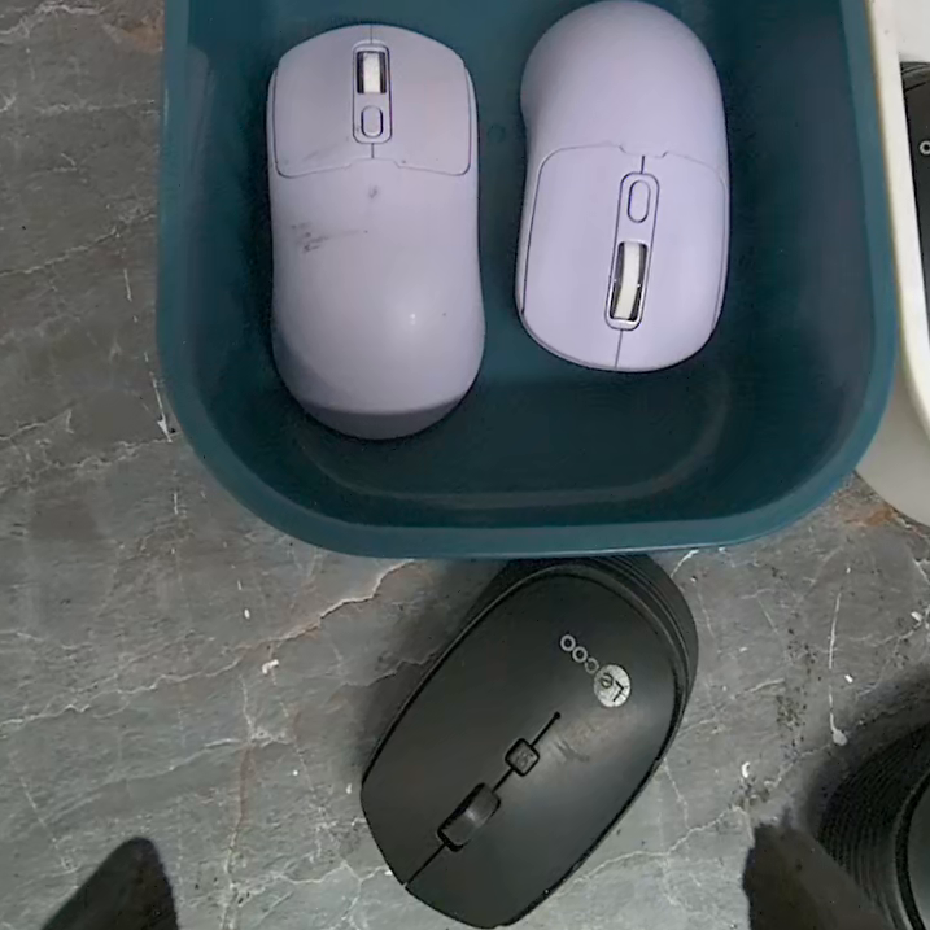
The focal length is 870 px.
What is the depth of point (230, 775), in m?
0.230
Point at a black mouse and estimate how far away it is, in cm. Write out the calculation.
Pixel: (522, 749)
Edges: (437, 661), (633, 799)
Size in pixels = sqrt((633 - 437)^2 + (799 - 661)^2) = 240 px
Real size ≈ 5.7 cm
Depth = focal length * real size / size in pixels = 870 * 5.7 / 240 = 20.7 cm
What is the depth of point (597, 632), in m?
0.214
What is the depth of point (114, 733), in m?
0.229
